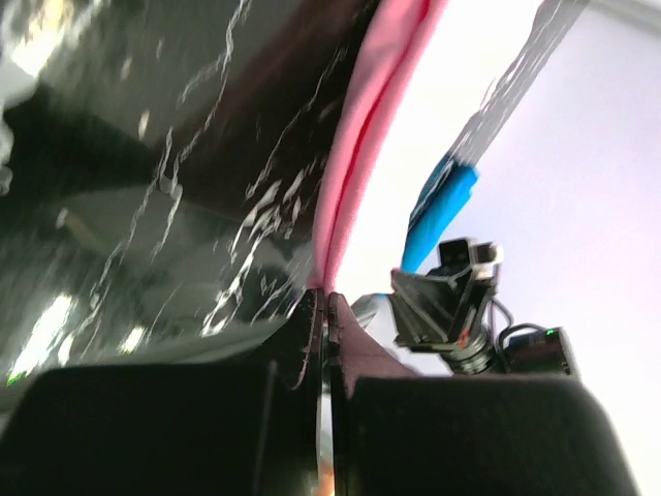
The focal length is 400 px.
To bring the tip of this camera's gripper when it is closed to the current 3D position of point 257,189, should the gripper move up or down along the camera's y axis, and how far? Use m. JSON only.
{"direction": "up", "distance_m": 0.045}

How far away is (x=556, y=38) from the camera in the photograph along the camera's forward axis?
62.9 cm

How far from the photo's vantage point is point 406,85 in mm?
155

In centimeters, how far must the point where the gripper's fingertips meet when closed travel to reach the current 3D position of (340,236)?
2.7

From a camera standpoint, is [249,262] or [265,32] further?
[249,262]

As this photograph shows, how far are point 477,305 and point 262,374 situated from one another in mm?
400

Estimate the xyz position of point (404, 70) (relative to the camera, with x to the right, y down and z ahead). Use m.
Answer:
(0.028, -0.069, 0.153)

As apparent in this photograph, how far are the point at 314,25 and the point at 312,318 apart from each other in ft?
0.312

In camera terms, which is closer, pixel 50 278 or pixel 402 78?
pixel 50 278

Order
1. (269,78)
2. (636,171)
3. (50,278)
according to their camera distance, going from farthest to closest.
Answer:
(636,171) → (269,78) → (50,278)

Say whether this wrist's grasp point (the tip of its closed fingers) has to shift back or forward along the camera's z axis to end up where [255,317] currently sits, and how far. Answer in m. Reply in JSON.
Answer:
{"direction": "forward", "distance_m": 0.106}

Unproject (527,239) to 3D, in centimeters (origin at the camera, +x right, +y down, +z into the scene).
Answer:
(36.9, -2.4, 75.7)

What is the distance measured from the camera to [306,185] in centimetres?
19.9

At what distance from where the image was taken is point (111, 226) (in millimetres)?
112

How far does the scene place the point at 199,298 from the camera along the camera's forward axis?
17.8cm

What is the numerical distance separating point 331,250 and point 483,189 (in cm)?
70.0

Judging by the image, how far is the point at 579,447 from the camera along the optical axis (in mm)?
30

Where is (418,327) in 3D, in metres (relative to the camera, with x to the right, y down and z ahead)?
(0.079, 0.069, 0.368)

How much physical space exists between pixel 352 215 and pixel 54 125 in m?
0.099

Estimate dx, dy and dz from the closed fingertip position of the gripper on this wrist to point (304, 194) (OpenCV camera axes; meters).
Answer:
(-0.012, -0.048, 0.054)

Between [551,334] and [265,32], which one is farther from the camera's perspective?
[551,334]

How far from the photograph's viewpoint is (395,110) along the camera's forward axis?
0.155m

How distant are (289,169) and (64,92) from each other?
102 millimetres

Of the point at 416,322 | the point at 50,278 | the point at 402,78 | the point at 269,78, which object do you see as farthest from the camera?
the point at 416,322

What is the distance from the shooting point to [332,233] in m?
0.156

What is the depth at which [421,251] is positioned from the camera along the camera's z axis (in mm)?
584

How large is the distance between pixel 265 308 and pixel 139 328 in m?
0.111
